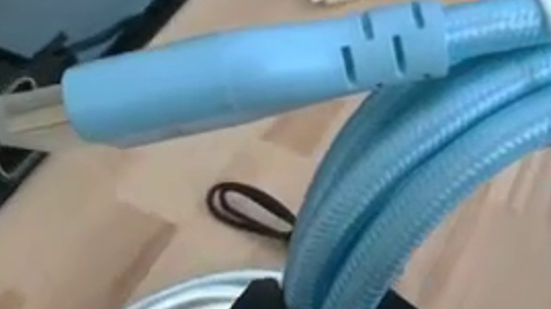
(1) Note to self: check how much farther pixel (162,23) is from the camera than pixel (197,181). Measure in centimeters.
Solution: 8.3 cm
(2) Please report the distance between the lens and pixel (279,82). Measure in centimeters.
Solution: 7.7 cm
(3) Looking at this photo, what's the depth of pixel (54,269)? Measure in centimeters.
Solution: 33.0 cm
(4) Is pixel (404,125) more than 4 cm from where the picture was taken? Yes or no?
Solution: yes
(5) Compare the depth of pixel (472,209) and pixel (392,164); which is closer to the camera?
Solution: pixel (392,164)
